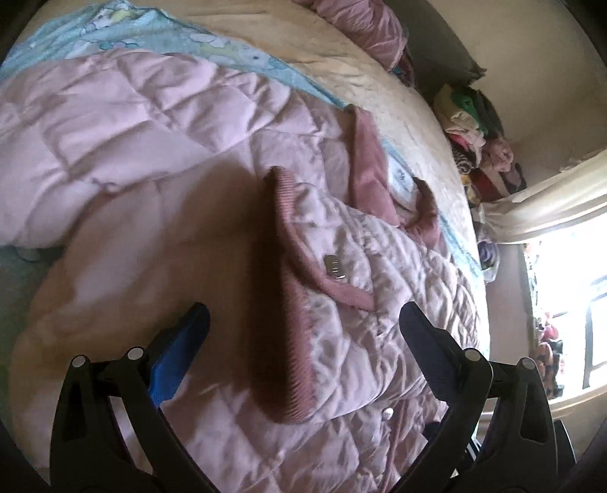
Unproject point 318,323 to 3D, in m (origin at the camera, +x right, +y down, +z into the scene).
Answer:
(0.008, 0.040, 0.110)

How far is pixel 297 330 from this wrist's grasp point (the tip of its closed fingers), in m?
0.031

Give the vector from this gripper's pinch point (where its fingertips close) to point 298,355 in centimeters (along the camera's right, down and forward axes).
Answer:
(-0.2, 1.6, -3.5)

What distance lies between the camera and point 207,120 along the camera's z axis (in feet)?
0.430

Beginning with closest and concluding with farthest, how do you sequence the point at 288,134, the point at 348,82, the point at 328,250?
1. the point at 328,250
2. the point at 288,134
3. the point at 348,82

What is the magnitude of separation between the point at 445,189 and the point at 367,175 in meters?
0.565

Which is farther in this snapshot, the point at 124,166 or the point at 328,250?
the point at 328,250

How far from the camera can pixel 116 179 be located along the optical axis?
0.276 feet

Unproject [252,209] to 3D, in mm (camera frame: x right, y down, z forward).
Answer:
(-32, -20, 142)

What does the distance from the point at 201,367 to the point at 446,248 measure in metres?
0.395

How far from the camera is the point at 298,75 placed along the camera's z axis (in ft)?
0.896

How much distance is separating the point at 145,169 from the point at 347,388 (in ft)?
0.513

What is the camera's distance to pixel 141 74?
9.9 cm

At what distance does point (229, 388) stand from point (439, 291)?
0.209 meters

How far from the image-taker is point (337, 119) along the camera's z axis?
0.745 ft

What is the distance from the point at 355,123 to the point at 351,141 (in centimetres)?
2.7

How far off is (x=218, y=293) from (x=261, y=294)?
2.6 centimetres

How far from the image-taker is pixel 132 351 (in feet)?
0.202

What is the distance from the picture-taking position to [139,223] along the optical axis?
91mm

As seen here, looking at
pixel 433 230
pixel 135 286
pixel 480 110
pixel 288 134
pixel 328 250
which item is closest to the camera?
pixel 135 286

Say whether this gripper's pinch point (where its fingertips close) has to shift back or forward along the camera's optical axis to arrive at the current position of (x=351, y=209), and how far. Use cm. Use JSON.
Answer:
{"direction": "forward", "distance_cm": 3.7}

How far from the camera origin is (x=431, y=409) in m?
0.186

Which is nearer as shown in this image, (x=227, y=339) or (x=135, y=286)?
(x=135, y=286)

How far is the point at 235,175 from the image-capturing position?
0.139 meters

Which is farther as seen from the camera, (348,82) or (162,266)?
(348,82)

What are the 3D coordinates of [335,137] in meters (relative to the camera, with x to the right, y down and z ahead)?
(0.032, -0.105, 0.217)

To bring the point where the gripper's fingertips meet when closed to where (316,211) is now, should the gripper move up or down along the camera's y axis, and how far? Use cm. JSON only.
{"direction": "up", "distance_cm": 5.3}
